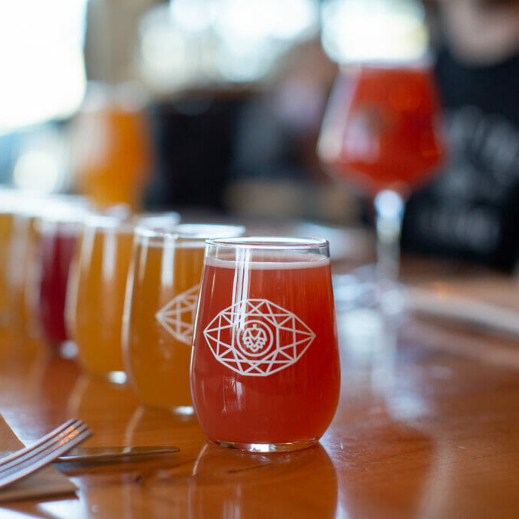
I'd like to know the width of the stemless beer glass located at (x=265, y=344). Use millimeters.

59 mm.

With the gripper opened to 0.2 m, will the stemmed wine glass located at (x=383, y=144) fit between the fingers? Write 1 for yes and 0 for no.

1

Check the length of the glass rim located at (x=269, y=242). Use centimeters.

5.0 cm.

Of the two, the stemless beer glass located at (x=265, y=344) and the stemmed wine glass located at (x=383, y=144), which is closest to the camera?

The stemless beer glass.

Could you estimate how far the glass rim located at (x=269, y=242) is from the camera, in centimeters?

55.6 cm.

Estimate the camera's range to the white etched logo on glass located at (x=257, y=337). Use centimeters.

54.2 cm.

